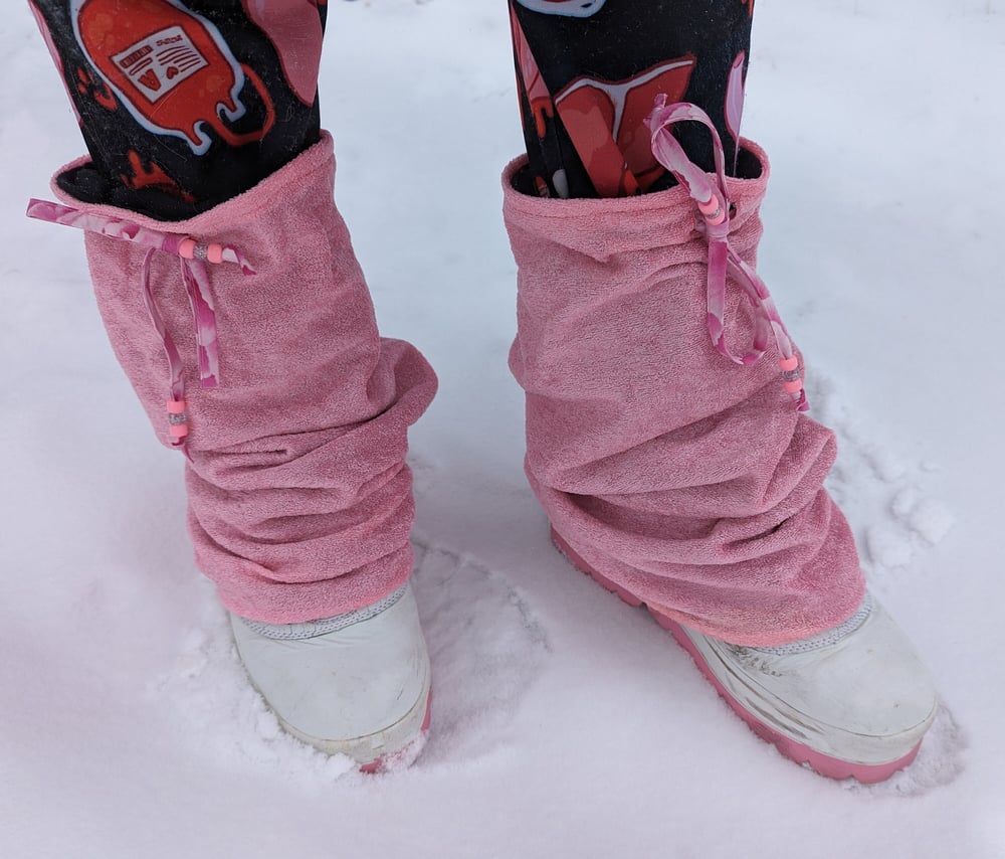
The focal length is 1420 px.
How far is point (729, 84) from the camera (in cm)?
68.1
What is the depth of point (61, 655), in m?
0.805
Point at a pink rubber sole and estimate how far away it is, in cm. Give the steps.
Location: (739, 709)
Endpoints: (552, 540), (874, 782)
Apparent size = sqrt((874 - 552)**2 + (782 - 540)**2) = 403 px
True size ~ 21.5 cm
Distance = focal length * true size / apparent size = 1420 * 21.5 / 403 = 75.8 cm
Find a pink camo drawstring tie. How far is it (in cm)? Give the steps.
Location: (721, 248)
Endpoints: (660, 98), (799, 408)
Apparent size = sqrt((799 - 660)**2 + (408 - 98)**2) = 340 px
True size ~ 16.1 cm
Distance = focal length * true size / apparent size = 1420 * 16.1 / 340 = 67.2 cm
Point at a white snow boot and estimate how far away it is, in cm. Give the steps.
Location: (347, 680)
Endpoints: (234, 636), (427, 710)
Apparent size = sqrt((427 - 234)**2 + (710 - 636)**2) = 207 px
True size ~ 11.2 cm
Distance = focal length * true size / apparent size = 1420 * 11.2 / 207 = 76.8 cm
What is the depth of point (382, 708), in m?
0.758
